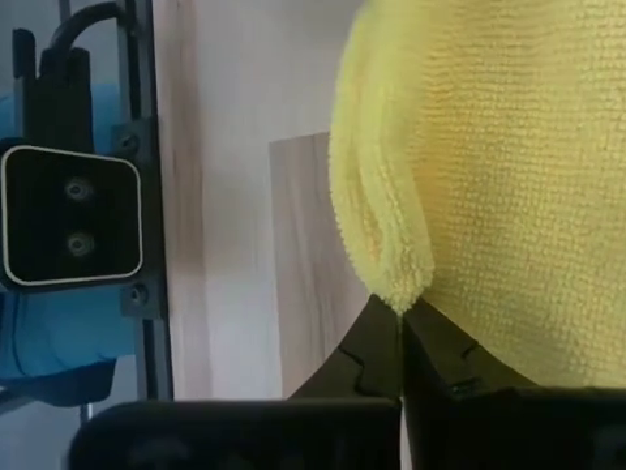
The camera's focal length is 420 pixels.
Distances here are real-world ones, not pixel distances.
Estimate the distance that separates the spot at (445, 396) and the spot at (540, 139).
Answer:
Approx. 6 cm
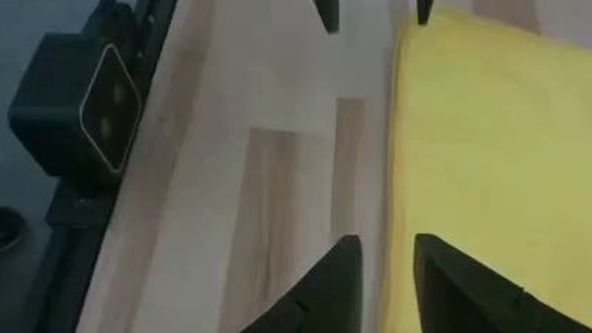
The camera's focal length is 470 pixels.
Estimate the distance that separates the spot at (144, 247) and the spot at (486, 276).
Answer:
Approx. 16 cm
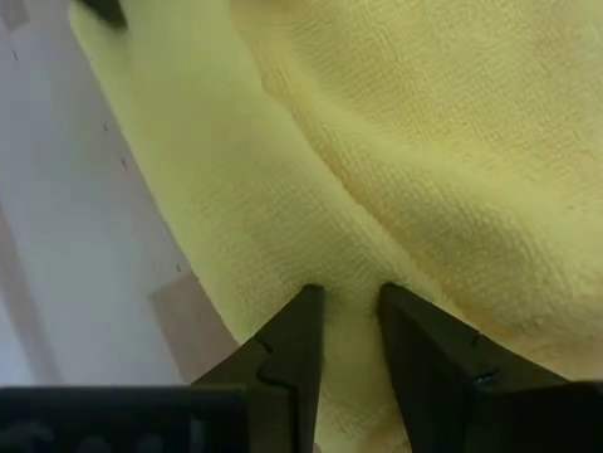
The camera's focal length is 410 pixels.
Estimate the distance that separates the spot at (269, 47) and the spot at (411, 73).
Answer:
Approx. 4 cm
